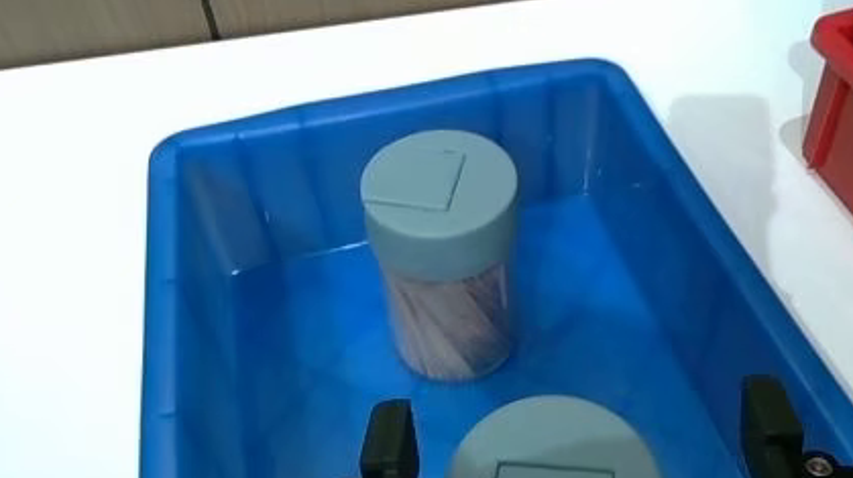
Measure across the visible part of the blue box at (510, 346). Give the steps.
True size: about 17.7 cm
Endpoints: (146, 386), (789, 316)
Size in the image = sqrt((789 - 146)^2 + (386 - 316)^2) = 647 px
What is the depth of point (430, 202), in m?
0.241
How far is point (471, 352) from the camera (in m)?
0.275
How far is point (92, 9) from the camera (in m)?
0.420
